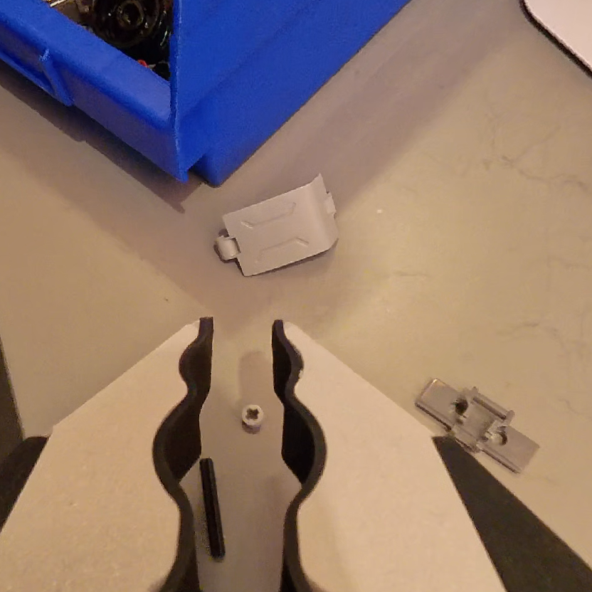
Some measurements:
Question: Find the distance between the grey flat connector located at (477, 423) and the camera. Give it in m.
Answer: 0.189m.

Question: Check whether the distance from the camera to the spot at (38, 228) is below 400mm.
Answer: Yes.

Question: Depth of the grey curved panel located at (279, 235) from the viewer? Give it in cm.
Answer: 21.1cm.

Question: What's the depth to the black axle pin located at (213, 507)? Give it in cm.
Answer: 17.5cm.

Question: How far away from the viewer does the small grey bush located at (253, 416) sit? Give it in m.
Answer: 0.194m.

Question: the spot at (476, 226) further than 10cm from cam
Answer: Yes.

